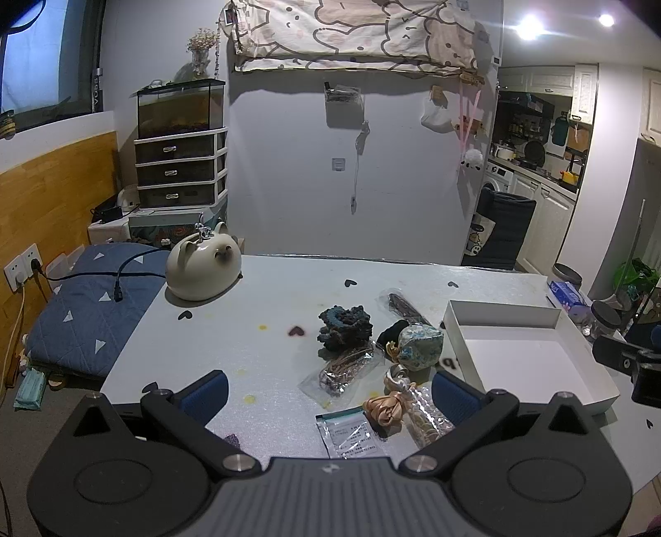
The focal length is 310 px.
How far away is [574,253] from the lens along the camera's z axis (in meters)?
1.669

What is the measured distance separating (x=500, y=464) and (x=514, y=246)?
1789mm

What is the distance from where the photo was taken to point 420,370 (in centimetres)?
48.4

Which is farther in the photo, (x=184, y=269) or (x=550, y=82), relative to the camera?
(x=550, y=82)

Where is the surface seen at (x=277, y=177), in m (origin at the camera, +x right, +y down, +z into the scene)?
(-0.220, -0.529, 1.226)

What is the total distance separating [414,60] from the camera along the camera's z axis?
0.901 m

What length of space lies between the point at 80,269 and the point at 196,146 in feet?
1.909

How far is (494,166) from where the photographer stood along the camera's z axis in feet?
8.640

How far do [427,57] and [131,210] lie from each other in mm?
1326

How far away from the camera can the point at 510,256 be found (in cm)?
153.4

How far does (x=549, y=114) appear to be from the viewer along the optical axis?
205.6 centimetres

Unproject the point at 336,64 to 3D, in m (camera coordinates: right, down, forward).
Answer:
(0.026, -0.900, 0.910)

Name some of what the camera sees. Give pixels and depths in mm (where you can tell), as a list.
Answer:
- white shallow box (533, 358): 508 mm
- grey table (289, 298): 624 mm
- black hair tie (393, 331)
- peach satin scrunchie (383, 410): 379 mm
- cream cat-shaped pot (203, 269): 555 mm
- pale blue floral scrunchie (420, 346): 450 mm

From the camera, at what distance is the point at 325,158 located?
118.5 centimetres

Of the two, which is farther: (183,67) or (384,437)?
(183,67)

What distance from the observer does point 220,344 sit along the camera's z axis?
19.50 inches

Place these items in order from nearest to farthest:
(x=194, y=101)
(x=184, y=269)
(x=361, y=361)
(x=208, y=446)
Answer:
(x=208, y=446) → (x=361, y=361) → (x=184, y=269) → (x=194, y=101)

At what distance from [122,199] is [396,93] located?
122.5 centimetres
